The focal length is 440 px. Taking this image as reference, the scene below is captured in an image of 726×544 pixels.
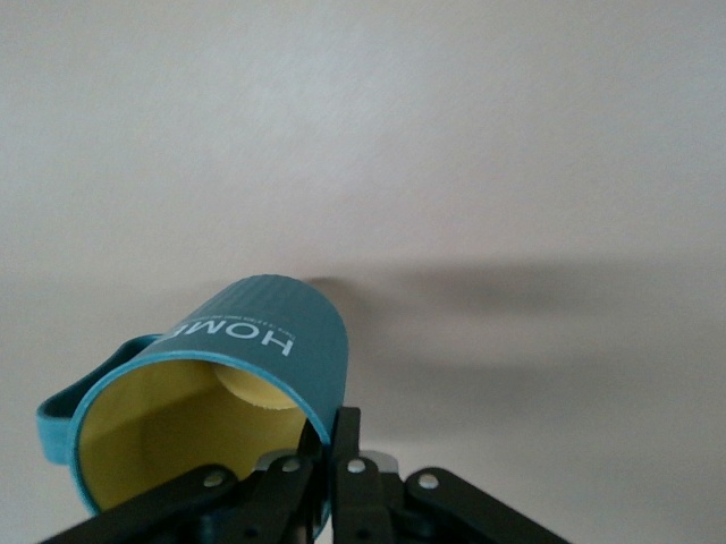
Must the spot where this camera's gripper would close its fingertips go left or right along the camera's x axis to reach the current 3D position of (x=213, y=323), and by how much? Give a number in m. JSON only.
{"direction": "left", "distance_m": 0.038}

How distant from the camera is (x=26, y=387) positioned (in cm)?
30.4

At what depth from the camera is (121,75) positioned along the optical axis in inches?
10.08

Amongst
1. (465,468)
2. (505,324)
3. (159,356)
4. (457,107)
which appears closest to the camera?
(159,356)

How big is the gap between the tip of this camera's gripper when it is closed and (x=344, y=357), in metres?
0.035

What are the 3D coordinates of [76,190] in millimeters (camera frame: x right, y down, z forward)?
(-182, -52, 273)

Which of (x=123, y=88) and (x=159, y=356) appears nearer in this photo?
(x=159, y=356)

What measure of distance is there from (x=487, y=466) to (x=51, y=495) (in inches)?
12.33

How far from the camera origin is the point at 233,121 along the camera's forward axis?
0.255m

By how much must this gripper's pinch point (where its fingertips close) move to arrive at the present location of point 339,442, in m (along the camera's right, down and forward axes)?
(0.003, -0.009, -0.031)

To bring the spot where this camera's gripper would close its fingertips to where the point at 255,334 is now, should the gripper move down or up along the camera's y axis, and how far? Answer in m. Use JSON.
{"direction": "up", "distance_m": 0.040}

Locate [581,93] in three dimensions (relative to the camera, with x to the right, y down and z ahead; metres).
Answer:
(0.115, -0.096, 0.233)

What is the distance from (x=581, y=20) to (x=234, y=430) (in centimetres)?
27.2

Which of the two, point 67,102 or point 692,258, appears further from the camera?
point 67,102

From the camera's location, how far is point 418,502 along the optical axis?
0.343 feet

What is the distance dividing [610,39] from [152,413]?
11.06 inches

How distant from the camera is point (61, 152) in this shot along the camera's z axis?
26.9 centimetres

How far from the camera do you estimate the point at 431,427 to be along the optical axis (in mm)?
278

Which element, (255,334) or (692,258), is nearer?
(255,334)

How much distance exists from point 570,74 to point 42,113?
308 millimetres

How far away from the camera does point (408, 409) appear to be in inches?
10.92

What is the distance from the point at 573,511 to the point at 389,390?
14.2 centimetres

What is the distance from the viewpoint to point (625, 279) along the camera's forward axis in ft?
0.814

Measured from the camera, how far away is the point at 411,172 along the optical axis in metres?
0.250

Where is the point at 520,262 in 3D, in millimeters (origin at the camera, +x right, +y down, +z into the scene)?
(89, -7, 253)

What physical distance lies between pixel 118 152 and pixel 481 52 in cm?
22.0

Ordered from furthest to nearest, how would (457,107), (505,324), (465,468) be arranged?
(465,468)
(505,324)
(457,107)
